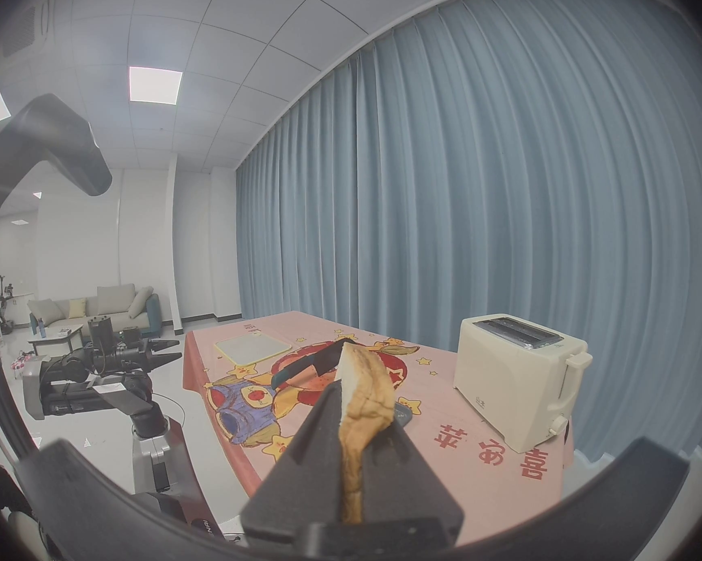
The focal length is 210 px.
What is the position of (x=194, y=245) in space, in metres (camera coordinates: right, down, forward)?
(-2.885, -0.632, 3.309)

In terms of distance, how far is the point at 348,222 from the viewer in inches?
58.19

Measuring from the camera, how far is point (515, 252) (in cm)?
78.3

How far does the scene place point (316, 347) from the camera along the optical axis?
660 millimetres

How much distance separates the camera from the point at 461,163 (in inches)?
35.73

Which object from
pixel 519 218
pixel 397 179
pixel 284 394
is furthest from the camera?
pixel 397 179

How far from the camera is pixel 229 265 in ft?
11.713

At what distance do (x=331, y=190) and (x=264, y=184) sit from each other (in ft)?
4.973

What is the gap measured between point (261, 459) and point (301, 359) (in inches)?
9.13

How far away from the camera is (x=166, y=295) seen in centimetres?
288.9

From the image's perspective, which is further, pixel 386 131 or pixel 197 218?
pixel 197 218

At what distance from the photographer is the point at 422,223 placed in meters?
1.090

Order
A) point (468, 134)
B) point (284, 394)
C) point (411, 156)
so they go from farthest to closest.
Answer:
point (411, 156), point (468, 134), point (284, 394)

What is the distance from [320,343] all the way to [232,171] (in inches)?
167.64

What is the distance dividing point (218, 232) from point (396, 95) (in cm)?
360.8

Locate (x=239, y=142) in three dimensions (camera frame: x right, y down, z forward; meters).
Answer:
(-1.711, -2.094, 2.623)

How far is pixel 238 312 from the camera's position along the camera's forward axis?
3665mm

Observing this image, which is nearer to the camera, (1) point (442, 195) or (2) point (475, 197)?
(2) point (475, 197)

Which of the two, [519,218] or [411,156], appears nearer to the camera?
[519,218]

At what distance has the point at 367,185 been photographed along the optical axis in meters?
1.318

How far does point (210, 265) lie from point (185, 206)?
1223 millimetres

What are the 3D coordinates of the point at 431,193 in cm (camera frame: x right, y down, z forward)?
(43.2, -47.2, 104.2)

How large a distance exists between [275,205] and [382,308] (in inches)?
70.76
